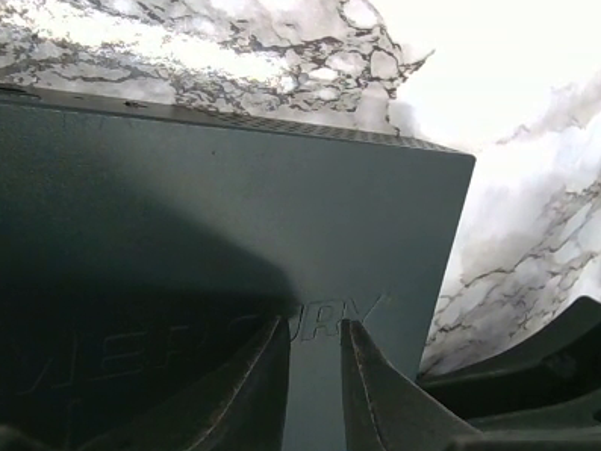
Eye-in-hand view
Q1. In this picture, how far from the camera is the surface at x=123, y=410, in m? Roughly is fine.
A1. About 0.13 metres

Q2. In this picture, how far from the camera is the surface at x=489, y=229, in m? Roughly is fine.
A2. About 0.25 metres

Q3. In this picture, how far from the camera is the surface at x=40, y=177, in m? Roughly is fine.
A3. About 0.10 metres

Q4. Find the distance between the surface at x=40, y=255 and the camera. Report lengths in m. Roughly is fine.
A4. About 0.11 metres

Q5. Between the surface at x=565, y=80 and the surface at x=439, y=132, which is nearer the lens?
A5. The surface at x=439, y=132

